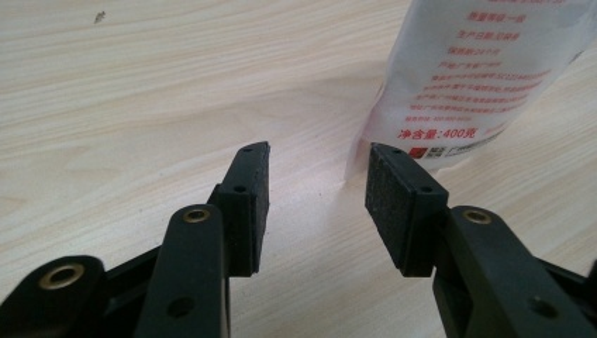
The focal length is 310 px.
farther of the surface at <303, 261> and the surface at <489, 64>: The surface at <303, 261>
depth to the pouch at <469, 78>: 0.11 m
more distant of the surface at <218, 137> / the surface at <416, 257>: The surface at <218, 137>
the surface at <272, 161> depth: 0.17 m
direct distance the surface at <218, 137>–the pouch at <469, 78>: 0.12 m
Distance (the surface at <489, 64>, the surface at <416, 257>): 0.07 m
